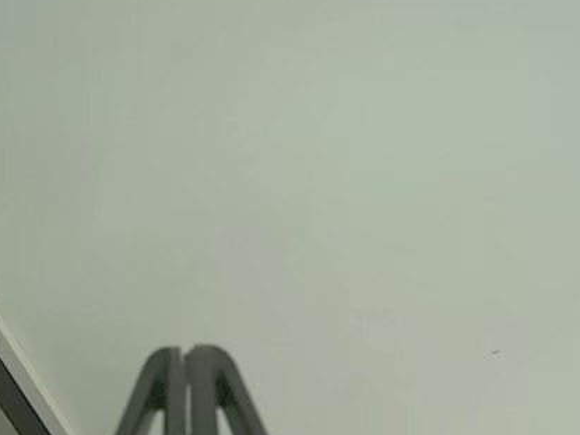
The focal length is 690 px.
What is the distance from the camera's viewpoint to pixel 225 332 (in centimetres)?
76.9

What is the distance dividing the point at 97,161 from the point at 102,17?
137 millimetres

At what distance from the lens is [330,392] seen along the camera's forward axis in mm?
816

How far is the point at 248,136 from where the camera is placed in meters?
0.66

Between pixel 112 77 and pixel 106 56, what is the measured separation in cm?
1.9

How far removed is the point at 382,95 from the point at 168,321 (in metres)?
0.33

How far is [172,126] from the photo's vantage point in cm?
65.3

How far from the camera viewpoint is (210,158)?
0.67 metres

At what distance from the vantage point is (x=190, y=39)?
0.62m

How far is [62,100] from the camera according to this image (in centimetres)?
63.7

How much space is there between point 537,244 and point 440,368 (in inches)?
6.95

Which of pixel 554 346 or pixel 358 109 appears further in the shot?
pixel 554 346

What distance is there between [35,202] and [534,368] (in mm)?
578

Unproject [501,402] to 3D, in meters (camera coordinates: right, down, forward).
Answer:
(0.244, 0.216, 0.822)

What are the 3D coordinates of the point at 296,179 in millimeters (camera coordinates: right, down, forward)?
(5, -36, 684)

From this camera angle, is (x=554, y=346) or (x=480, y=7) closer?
(x=480, y=7)

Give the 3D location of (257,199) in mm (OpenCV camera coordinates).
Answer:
(-33, -17, 692)

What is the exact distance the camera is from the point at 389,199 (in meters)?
0.70

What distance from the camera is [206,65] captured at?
0.63m

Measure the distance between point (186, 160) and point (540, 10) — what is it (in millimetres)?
324
